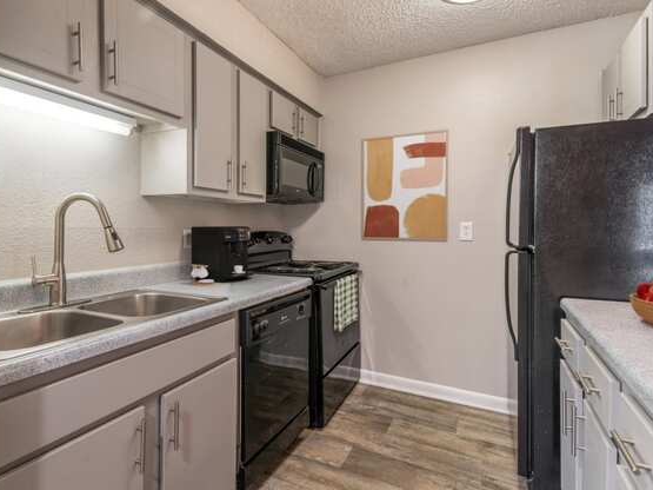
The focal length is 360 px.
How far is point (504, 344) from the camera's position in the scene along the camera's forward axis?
244 cm

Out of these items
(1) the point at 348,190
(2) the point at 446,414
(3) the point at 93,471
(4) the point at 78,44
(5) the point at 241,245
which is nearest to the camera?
(3) the point at 93,471

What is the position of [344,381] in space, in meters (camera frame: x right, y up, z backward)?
(0.12, -0.95, -2.50)

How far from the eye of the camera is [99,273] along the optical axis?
1.56 meters

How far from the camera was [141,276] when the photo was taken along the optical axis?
176 cm

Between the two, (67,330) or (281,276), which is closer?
(67,330)

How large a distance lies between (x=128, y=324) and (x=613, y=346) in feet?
4.46

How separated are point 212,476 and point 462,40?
9.26 ft

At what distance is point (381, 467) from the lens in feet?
6.02

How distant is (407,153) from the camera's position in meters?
2.66

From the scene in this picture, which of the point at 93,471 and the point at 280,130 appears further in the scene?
the point at 280,130

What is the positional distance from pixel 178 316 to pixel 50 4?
1070mm

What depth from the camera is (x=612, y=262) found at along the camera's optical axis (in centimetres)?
143

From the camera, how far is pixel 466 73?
2.51 m

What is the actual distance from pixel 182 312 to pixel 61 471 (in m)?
0.52

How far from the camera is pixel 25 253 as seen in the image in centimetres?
131

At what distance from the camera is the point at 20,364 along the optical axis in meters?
0.77

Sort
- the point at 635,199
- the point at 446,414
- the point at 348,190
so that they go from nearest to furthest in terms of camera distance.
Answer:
1. the point at 635,199
2. the point at 446,414
3. the point at 348,190

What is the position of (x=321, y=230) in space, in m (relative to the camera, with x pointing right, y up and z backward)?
(-0.04, 0.12, -2.96)

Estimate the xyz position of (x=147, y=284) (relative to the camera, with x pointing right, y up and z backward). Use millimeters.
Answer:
(-918, -201, -1793)

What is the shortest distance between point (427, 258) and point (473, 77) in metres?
1.29

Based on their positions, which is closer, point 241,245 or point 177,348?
point 177,348

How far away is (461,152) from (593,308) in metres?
1.47
